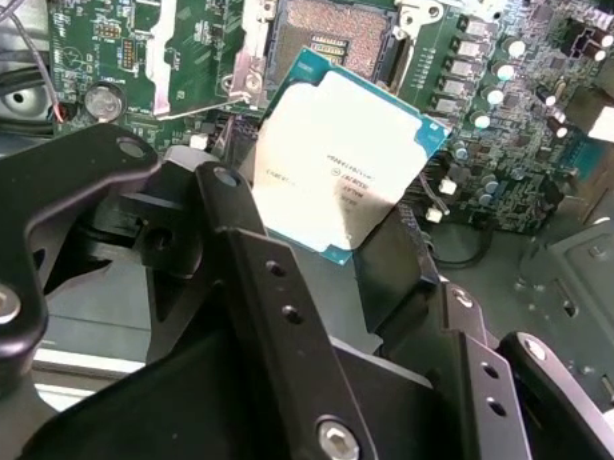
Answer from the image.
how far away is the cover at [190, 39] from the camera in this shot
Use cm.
26.7 cm
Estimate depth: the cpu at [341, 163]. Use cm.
14.6 cm
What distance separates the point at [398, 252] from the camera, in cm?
14.5 cm
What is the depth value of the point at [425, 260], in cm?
13.8 cm
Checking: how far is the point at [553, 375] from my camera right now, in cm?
11.3 cm
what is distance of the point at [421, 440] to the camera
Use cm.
8.2 cm
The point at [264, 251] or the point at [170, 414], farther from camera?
the point at [264, 251]
